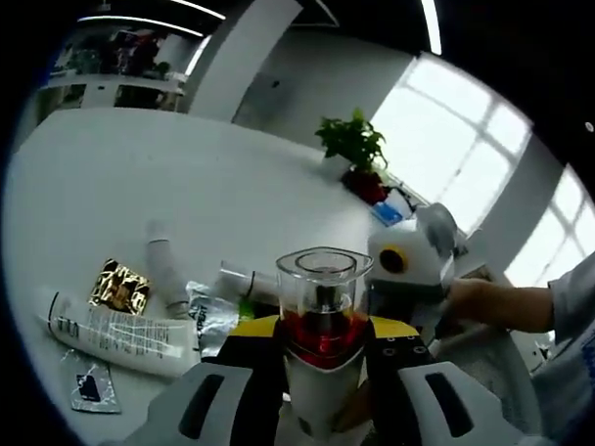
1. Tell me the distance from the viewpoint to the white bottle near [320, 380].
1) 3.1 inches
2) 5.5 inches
1
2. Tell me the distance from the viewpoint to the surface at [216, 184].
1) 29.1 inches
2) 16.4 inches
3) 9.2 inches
2
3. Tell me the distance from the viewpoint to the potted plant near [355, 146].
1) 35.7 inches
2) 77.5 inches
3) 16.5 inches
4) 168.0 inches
1
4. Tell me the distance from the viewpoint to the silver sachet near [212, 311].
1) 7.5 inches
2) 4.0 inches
1
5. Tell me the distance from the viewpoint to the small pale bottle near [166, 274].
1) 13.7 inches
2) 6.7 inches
2
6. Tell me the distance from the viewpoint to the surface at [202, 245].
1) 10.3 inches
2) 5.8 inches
1
